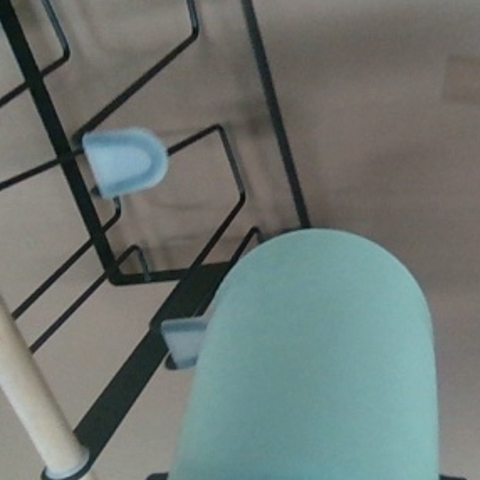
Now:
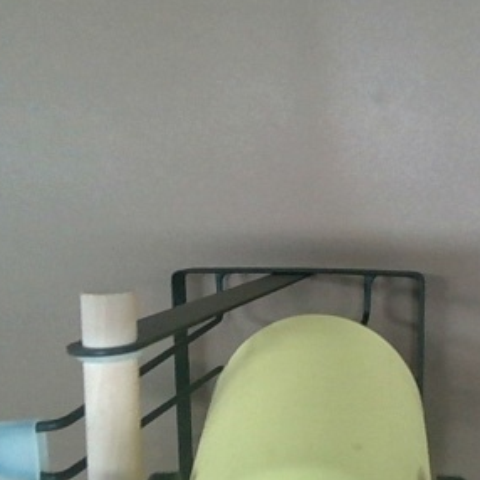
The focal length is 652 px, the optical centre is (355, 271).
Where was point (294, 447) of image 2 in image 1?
moved
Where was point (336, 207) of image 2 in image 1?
out of view
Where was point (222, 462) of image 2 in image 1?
moved
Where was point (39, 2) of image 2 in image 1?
out of view
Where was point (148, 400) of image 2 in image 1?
out of view
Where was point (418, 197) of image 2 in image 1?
out of view
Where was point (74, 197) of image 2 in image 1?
out of view
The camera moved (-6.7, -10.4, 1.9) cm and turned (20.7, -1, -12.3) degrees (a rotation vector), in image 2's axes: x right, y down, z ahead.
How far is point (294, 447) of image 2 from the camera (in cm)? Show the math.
Same point in image 1: it moved, so can't triangulate
Depth by eye ≈ 14.9 cm
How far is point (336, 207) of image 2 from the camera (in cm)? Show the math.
Same point in image 1: out of view, so can't triangulate
Depth by eye ≈ 32.7 cm
